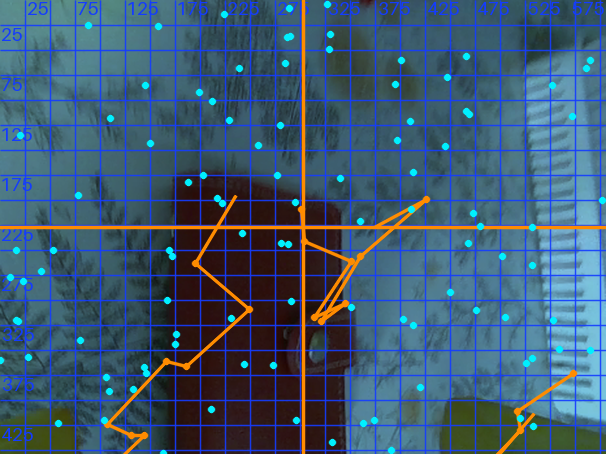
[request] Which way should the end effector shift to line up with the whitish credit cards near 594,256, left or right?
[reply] Right
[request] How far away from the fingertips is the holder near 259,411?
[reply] 6.1 cm
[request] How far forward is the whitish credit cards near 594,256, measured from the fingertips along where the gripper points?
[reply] 21.6 cm
